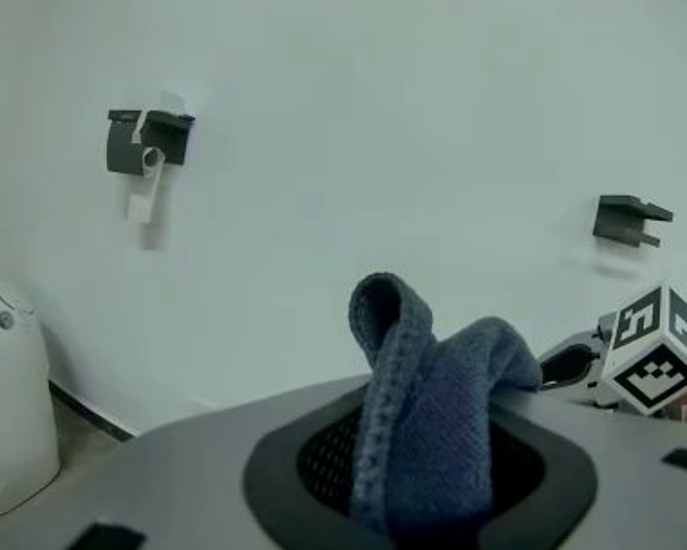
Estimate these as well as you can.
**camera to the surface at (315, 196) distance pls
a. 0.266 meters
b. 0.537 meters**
b. 0.537 meters

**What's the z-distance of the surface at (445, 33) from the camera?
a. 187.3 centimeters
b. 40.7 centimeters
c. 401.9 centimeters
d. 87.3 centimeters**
b. 40.7 centimeters

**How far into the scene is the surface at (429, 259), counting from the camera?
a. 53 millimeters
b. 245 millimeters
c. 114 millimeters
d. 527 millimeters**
d. 527 millimeters

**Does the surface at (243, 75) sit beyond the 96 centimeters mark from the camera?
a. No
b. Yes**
a. No

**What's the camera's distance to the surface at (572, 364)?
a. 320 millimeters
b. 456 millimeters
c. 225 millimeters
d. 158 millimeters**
c. 225 millimeters

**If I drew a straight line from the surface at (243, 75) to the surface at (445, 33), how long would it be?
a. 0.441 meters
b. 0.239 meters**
a. 0.441 meters

